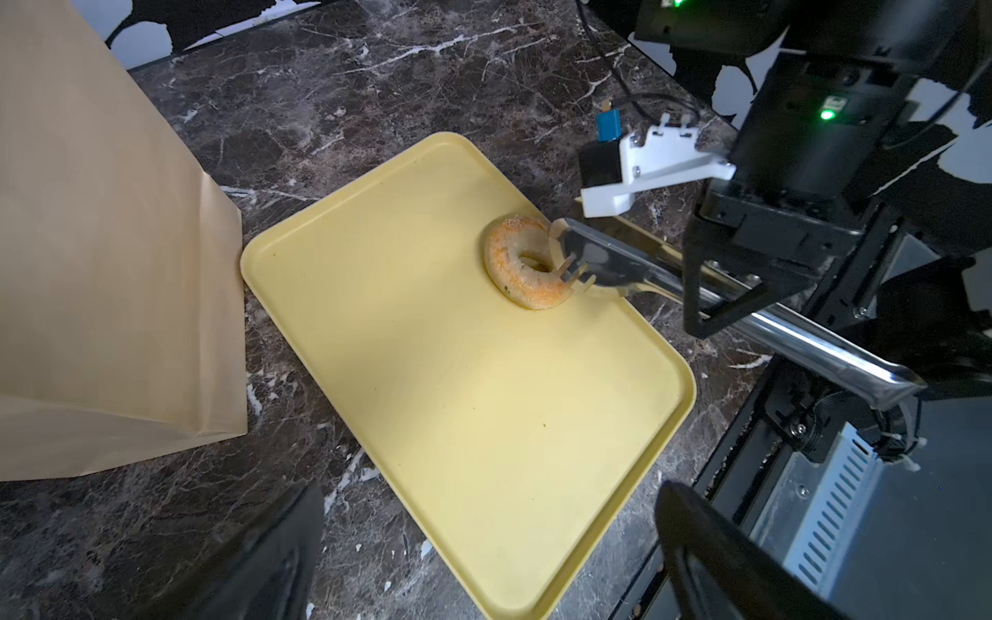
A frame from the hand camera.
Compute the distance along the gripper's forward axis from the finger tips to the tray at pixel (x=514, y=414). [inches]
Close to 6.9 in.
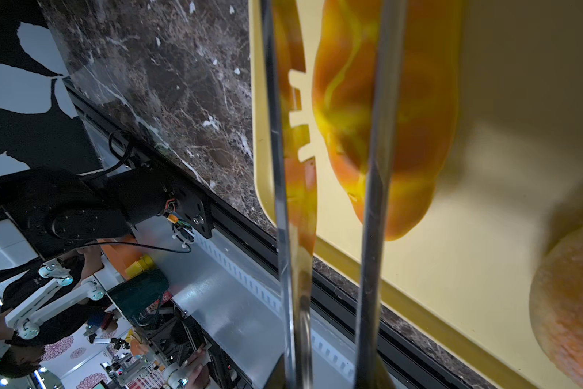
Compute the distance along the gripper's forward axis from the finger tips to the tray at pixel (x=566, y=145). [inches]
Close to 1.2 in.
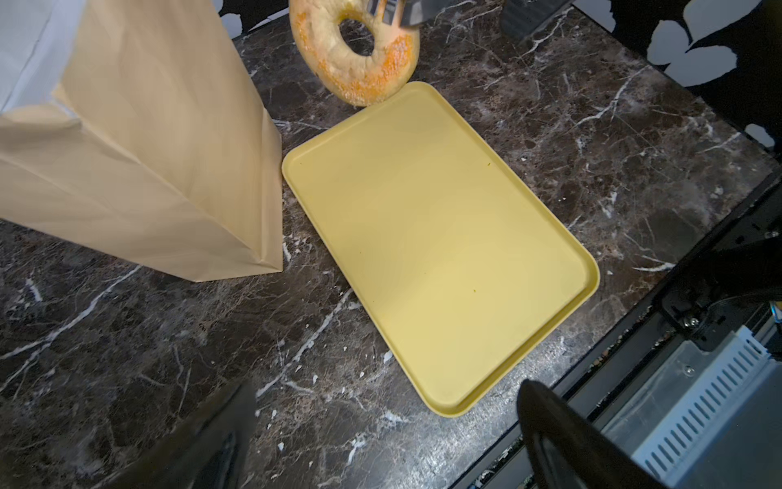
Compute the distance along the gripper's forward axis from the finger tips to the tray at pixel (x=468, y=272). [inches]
Close to 9.3 in.
